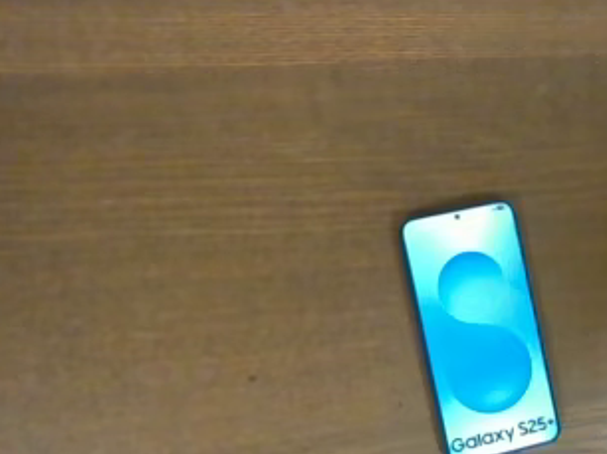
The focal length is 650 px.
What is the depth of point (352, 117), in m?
0.406
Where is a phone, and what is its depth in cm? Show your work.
Position in the image: (463, 244)
Opposite edges: (455, 211), (505, 452)
Size in the image = sqrt((505 - 455)^2 + (452 - 211)^2) = 246 px
Real size: about 15.5 cm
Depth = focal length * real size / size in the image = 650 * 15.5 / 246 = 41.0 cm
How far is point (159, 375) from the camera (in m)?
0.385
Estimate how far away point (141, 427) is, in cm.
38.2
